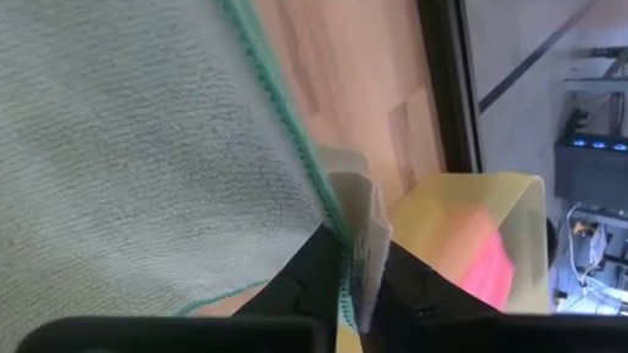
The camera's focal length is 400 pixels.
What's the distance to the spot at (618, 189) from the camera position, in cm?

278.8

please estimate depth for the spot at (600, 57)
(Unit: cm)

300.7

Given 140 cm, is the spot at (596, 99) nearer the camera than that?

no

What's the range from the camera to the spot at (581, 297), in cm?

359.4

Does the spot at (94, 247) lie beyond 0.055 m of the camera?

yes

